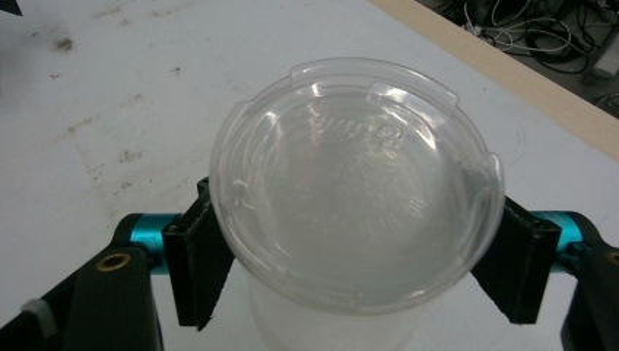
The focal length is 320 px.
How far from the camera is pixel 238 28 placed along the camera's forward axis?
1.240 feet

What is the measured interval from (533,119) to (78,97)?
0.445 metres

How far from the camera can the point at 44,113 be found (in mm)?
318

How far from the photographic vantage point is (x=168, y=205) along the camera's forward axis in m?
0.257

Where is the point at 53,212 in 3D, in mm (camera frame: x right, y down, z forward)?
(-210, 31, 258)

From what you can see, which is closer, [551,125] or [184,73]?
[551,125]

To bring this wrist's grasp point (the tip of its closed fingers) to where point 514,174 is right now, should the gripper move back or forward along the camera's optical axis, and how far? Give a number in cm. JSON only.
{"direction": "forward", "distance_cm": 14.2}

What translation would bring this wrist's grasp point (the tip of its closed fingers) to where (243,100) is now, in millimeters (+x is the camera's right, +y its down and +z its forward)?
(-74, -81, 202)

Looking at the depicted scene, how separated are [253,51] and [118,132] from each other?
0.531 ft

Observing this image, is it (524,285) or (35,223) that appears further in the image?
(35,223)

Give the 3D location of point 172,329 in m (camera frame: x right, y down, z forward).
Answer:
(-0.090, 0.102, 0.208)

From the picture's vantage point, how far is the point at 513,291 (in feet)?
0.244

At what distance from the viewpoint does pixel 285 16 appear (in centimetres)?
38.5

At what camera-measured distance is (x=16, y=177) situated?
27.8 centimetres

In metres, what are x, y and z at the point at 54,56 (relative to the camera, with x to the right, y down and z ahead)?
(-0.295, -0.137, 0.365)

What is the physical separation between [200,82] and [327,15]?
6.89 inches

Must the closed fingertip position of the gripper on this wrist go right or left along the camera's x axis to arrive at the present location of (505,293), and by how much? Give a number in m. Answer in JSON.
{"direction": "right", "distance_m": 0.039}

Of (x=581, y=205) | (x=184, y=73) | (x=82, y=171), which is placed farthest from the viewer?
(x=184, y=73)

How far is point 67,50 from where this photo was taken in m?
0.370

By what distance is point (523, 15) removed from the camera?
134.5cm

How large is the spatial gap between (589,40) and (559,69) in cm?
21.7

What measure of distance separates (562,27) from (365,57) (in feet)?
4.834

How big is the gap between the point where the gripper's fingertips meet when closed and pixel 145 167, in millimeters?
225

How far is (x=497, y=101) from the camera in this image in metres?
0.296

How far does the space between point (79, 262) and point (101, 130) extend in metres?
0.130

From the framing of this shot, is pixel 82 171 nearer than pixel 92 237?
No

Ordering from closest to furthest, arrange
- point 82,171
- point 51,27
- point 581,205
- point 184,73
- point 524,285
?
point 524,285 → point 581,205 → point 82,171 → point 184,73 → point 51,27
